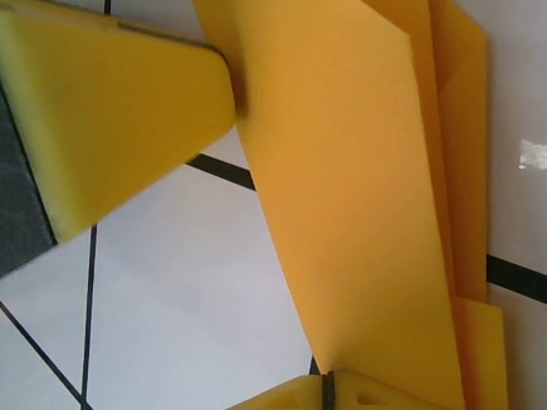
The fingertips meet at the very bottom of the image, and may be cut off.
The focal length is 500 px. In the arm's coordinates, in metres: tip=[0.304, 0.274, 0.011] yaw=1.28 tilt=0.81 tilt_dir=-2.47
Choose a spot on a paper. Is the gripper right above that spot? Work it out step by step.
Paper: pixel (346, 164)
Where the gripper would land: (344, 395)
Offset right in the picture ≈ 0.011 m
Offset up in the picture ≈ 0.044 m
Picture right, in the arm's axes = (cos(yaw), sin(yaw)) = (cos(1.28), sin(1.28)) = (0.287, 0.958)
Picture up, in the arm's axes = (-sin(yaw), cos(yaw)) = (-0.958, 0.287)
Move = offset right × picture right + offset up × picture up = 0.011 × (0.287, 0.958) + 0.044 × (-0.958, 0.287) = (-0.039, 0.023) m
Target = tip + move = (0.304, 0.274) + (-0.039, 0.023) = (0.265, 0.297) m
Distance to move = √((-0.039)² + 0.023²) = 0.045 m
Lined up (within 0.02 m)? 0.045 ≥ 0.02, so no
